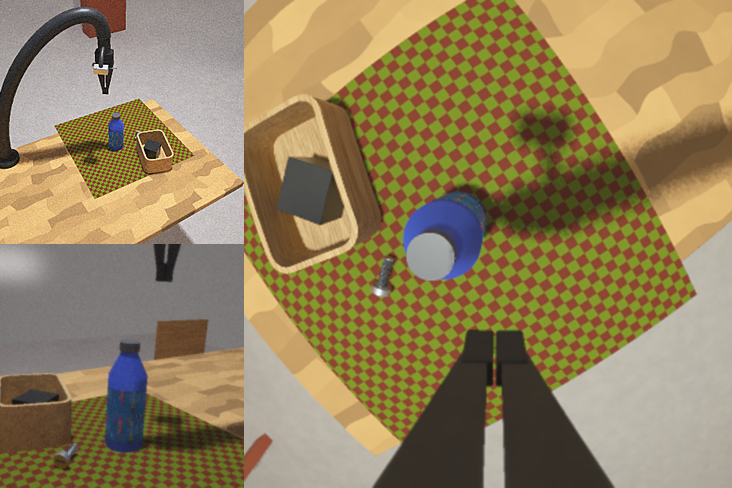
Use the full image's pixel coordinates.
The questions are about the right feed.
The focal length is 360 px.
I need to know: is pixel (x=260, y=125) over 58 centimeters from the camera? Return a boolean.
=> false
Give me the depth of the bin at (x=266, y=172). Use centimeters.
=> About 34.1 centimeters.
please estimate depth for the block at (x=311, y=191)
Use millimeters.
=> It's roughly 318 millimeters from the lens.
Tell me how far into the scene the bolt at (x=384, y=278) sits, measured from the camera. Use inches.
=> The bolt at (x=384, y=278) sits about 14.8 inches away.
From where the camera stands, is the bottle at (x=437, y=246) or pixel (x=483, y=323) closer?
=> The bottle at (x=437, y=246) is nearer the lens.
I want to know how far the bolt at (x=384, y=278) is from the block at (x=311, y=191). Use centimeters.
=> 12.0 centimeters or so.
